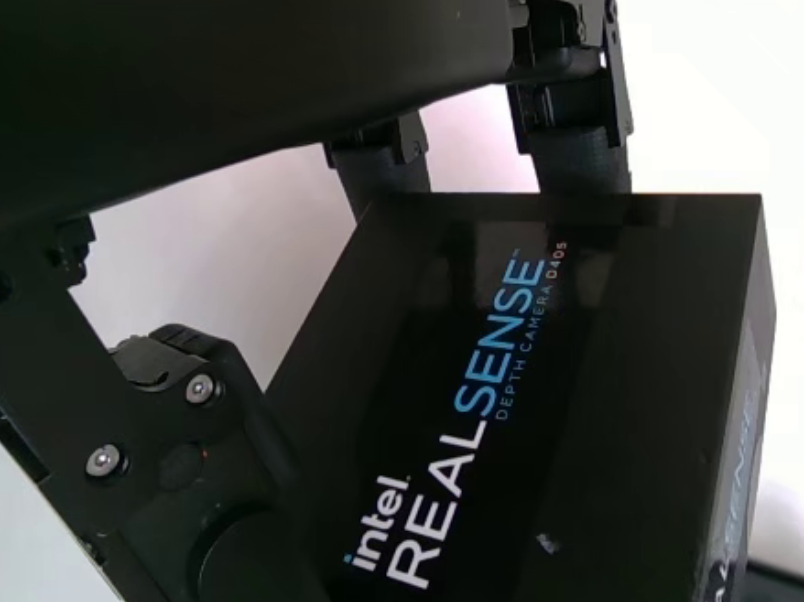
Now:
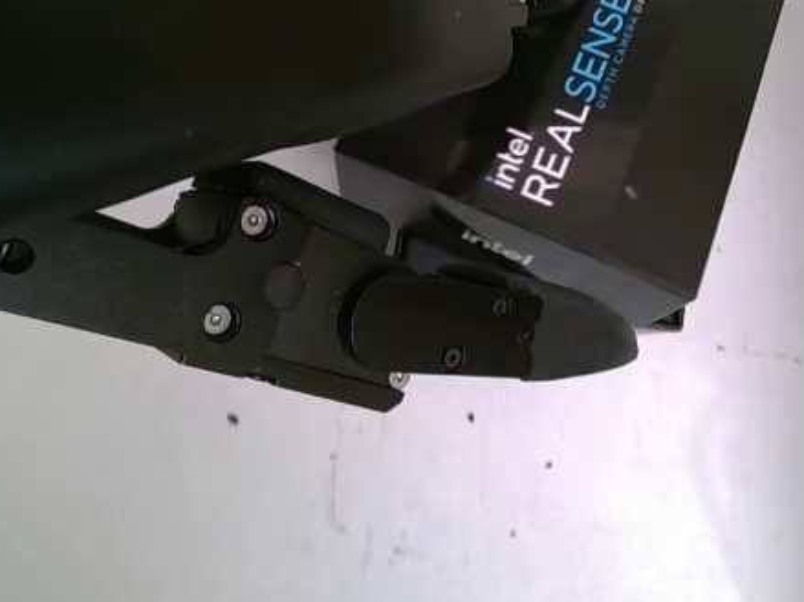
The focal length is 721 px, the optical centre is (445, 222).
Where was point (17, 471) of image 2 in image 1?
out of view
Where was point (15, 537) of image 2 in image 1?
out of view
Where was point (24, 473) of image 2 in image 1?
out of view
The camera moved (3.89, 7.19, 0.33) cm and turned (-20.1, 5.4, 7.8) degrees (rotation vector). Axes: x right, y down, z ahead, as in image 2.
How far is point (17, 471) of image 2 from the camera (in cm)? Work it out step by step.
Same point in image 1: out of view, so can't triangulate
Estimated depth ≈ 16.6 cm
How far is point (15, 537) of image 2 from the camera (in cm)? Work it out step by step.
Same point in image 1: out of view, so can't triangulate
Estimated depth ≈ 16.4 cm
